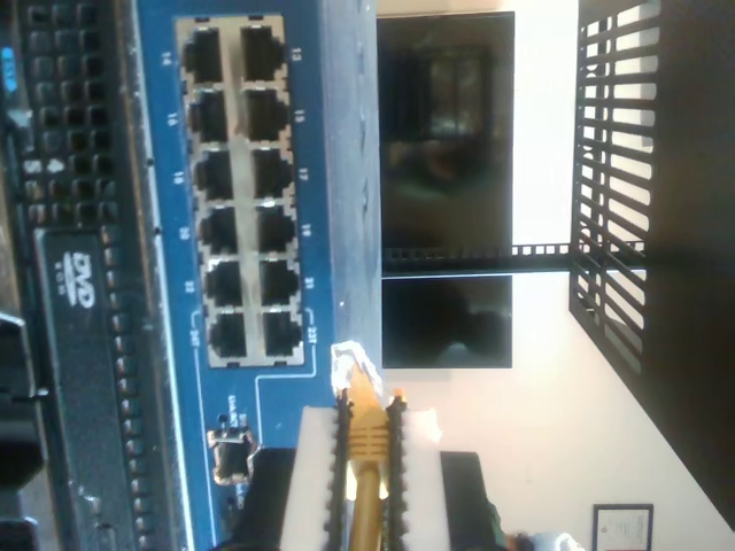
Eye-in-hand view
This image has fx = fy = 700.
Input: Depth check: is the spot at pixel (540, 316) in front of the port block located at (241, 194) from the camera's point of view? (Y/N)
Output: N.
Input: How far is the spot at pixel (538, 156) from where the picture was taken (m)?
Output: 2.521 m.
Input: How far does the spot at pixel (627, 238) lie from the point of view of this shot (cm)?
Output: 43.4 cm.
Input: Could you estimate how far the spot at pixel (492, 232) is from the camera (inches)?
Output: 97.4 in.
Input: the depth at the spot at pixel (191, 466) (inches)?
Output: 7.7 in.
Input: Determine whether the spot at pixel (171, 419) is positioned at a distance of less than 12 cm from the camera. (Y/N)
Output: N.
